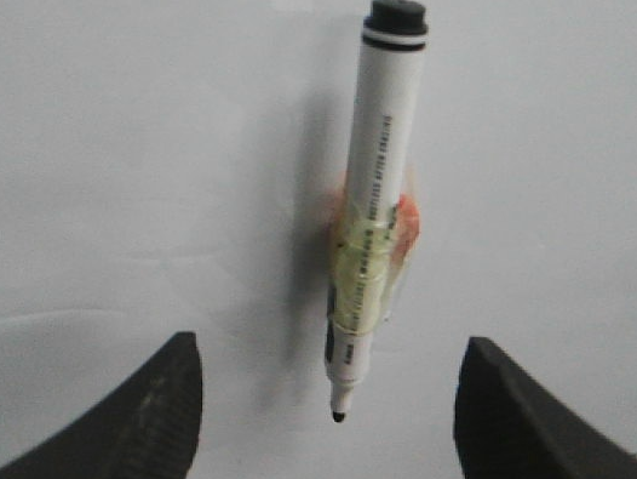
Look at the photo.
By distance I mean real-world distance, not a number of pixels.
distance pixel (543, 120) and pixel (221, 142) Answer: roughly 0.106 meters
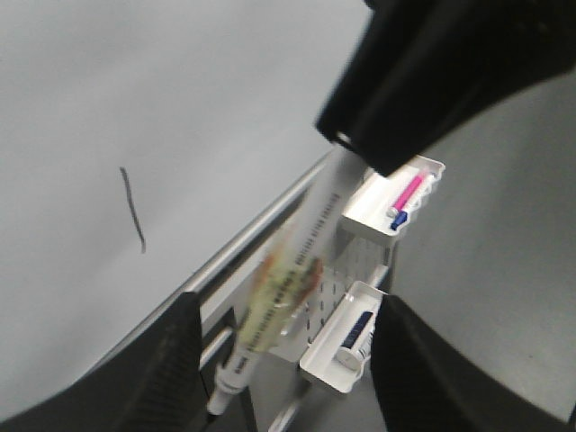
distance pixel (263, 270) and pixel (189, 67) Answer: roughly 0.179 meters
